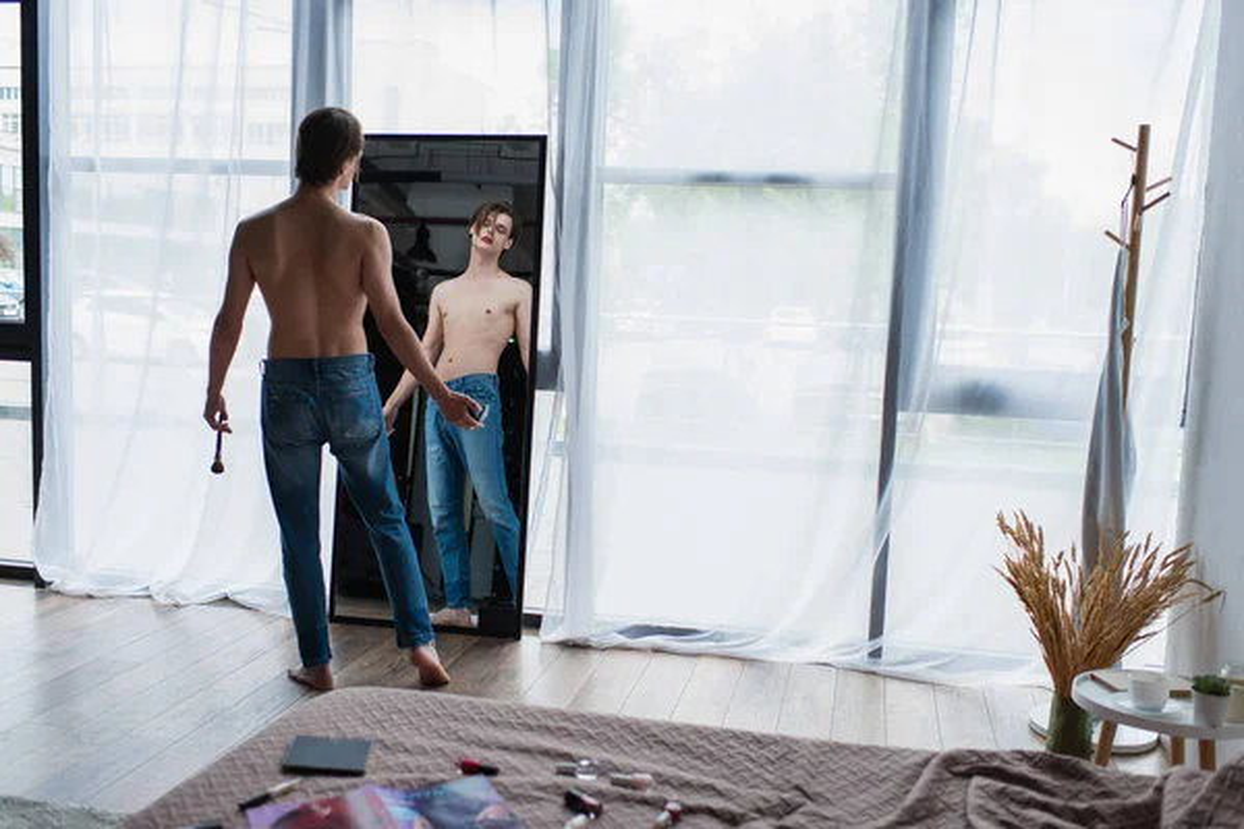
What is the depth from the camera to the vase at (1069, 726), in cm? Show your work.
Edge pixels: (1069, 698), (1069, 756)
True span across the line of sight ≈ 14.2 cm
Apparent span = 756 - 698 = 58 px
Focal length ≈ 1190 px
Depth = focal length × true span / apparent span = 1190 × 14.2 / 58 = 291.3 cm
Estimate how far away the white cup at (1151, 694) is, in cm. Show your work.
Edge pixels: (1149, 671), (1149, 712)
True span across the line of sight ≈ 8.0 cm
Apparent span = 712 - 671 = 41 px
Depth = focal length × true span / apparent span = 1190 × 8.0 / 41 = 232.2 cm
